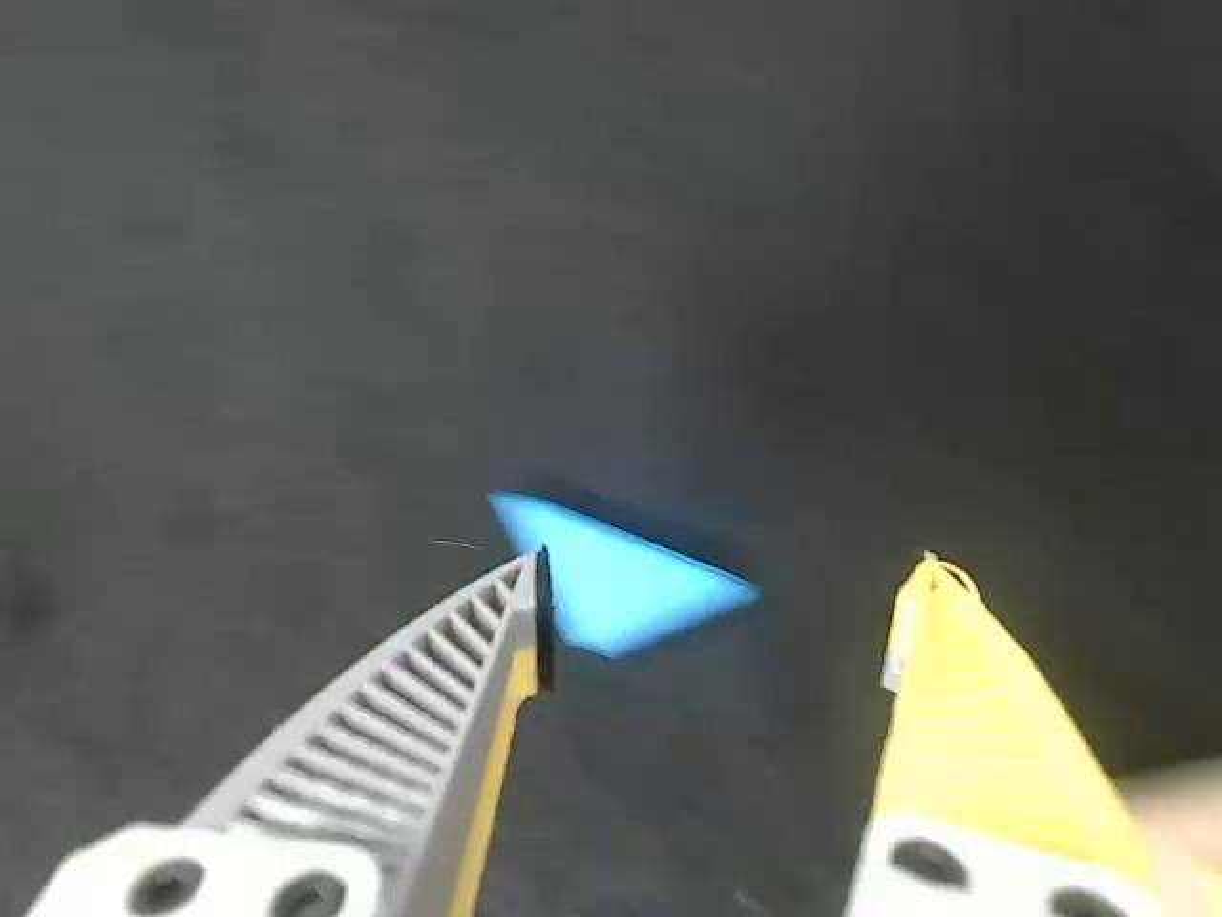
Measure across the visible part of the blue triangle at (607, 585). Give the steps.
Physical size ≈ 2.4 cm
Opposite edges: (582, 648), (629, 531)
Size in the image = √((629 - 582)² + (648 - 531)²) = 126 px
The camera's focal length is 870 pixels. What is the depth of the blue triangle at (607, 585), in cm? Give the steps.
Depth = focal length × physical size / size in the image = 870 × 2.4 / 126 = 16.6 cm
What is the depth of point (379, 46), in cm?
17.4
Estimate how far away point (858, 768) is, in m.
0.167
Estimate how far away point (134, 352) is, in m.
0.191
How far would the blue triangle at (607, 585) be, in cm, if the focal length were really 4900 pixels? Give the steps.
Depth = focal length × physical size / size in the image = 4900 × 2.4 / 126 = 93.3 cm
